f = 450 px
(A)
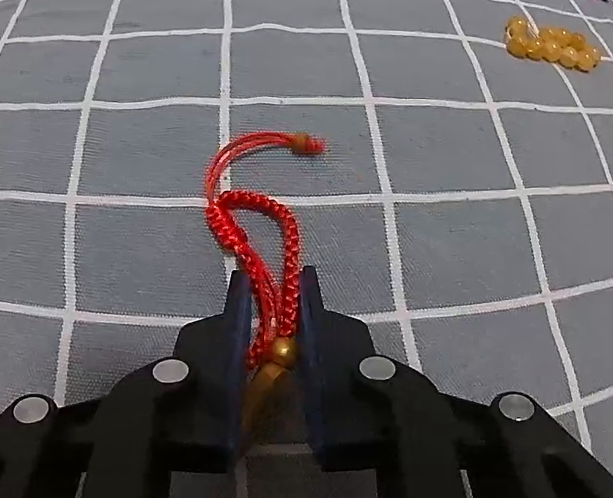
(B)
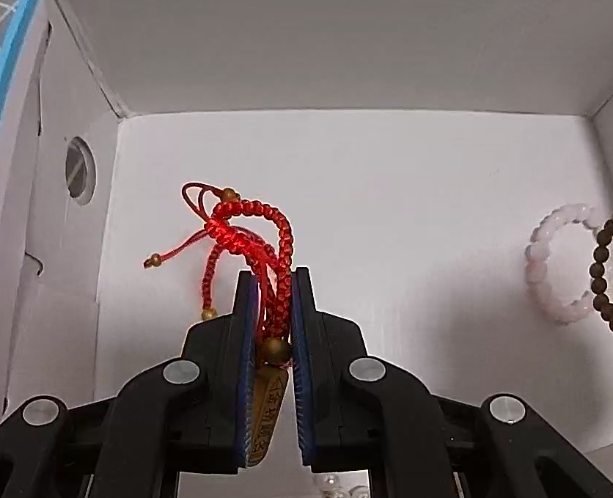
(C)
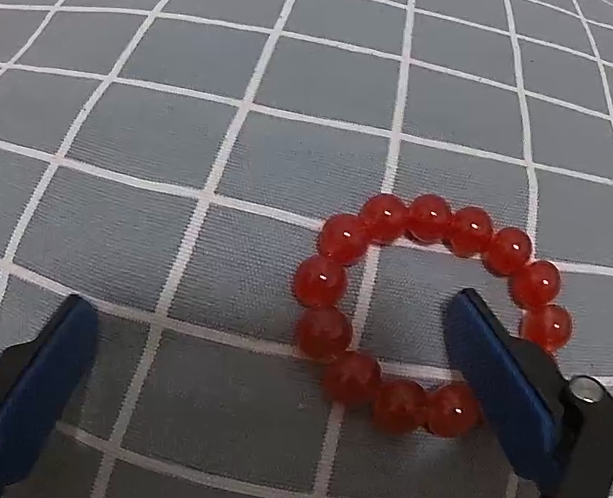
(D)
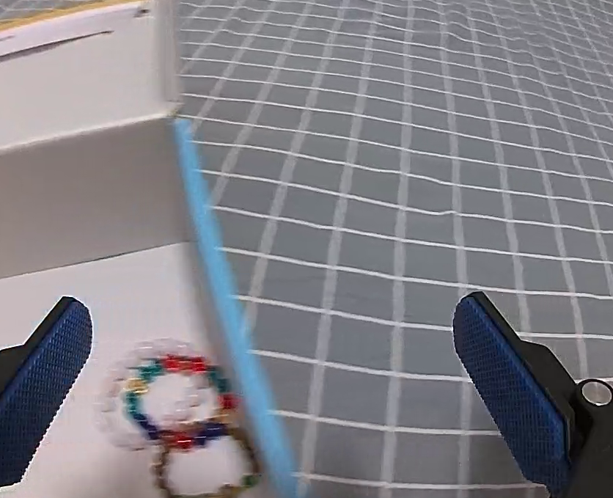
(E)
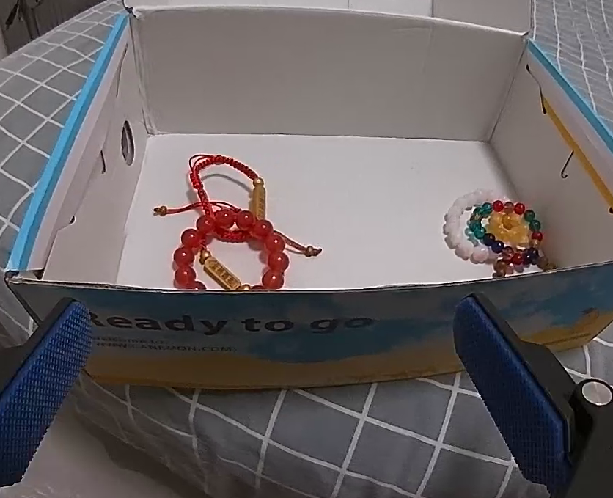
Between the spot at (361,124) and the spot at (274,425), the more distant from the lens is the spot at (361,124).
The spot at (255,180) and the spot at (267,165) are 4 cm apart.
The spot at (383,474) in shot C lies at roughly 10 cm from the camera.
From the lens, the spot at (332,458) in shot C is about 10 cm away.
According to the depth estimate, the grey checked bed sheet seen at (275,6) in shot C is 16 cm from the camera.
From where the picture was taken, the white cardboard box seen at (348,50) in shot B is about 21 cm away.
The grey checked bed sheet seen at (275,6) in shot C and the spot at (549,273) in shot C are 14 cm apart.
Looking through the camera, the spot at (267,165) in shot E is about 36 cm away.
